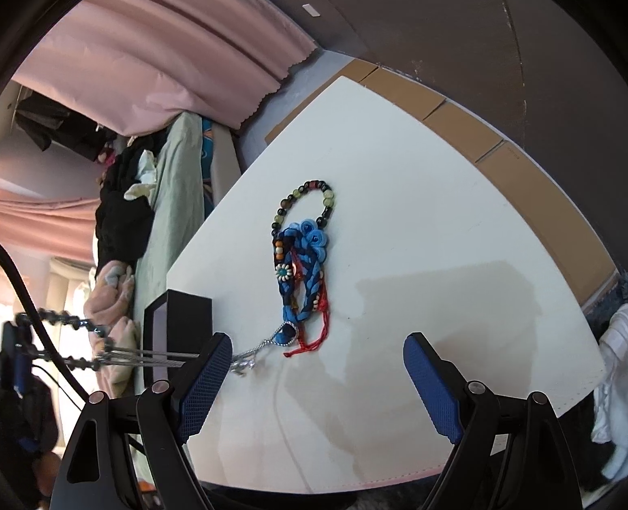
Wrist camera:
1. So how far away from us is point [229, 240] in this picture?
28.9 centimetres
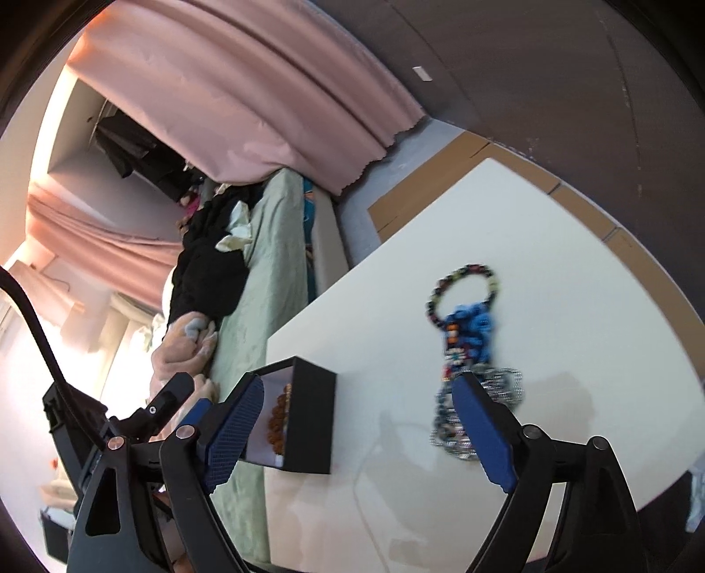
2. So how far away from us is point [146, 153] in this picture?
136.1 centimetres
